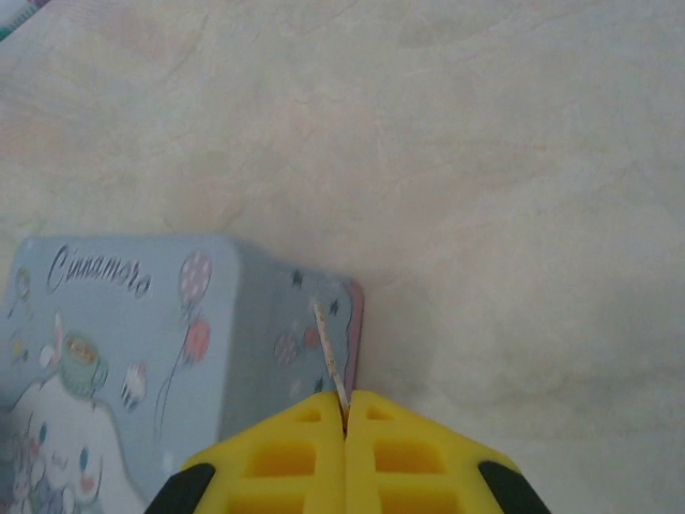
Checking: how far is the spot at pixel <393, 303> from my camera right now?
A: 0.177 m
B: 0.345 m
A: 0.177 m

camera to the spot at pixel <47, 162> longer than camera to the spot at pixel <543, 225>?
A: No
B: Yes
B: Yes

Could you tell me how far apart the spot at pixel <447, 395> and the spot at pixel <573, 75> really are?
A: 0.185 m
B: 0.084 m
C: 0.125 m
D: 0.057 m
C: 0.125 m

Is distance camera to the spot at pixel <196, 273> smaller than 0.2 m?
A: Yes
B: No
A: Yes

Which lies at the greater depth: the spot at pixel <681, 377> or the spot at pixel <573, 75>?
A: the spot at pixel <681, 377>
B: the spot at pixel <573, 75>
B: the spot at pixel <573, 75>

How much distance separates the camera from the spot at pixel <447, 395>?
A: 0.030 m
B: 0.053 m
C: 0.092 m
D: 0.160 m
D: 0.160 m

